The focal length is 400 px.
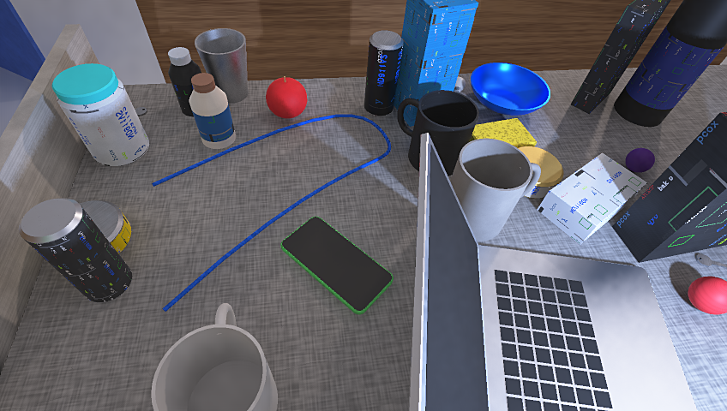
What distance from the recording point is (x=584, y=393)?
428 mm

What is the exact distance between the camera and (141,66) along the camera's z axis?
1808 mm

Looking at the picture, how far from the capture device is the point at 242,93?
2.303 feet

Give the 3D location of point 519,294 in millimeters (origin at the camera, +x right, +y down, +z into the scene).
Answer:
(193, 110, 496)

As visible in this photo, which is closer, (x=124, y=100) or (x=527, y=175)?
(x=527, y=175)

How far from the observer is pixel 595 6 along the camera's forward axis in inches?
42.56

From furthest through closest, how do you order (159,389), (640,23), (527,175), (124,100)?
1. (640,23)
2. (124,100)
3. (527,175)
4. (159,389)

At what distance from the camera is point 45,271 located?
1.600 ft

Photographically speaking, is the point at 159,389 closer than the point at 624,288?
Yes

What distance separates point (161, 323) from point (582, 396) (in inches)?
18.40

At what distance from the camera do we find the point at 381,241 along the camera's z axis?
547 mm

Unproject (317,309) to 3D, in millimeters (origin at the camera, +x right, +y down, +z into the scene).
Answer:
(-55, 124, 481)

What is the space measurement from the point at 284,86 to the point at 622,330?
576 mm

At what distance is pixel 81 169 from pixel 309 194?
0.338m

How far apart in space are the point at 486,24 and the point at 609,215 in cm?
72.4

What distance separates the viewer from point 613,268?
0.530 metres

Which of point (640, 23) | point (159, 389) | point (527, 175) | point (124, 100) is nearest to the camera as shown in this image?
point (159, 389)

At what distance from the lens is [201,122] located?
23.39 inches

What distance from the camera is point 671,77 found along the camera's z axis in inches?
26.23

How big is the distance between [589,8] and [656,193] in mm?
805

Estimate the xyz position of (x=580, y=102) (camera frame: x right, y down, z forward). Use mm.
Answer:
(406, -193, 753)

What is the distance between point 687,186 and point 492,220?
222 millimetres

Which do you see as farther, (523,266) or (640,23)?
(640,23)
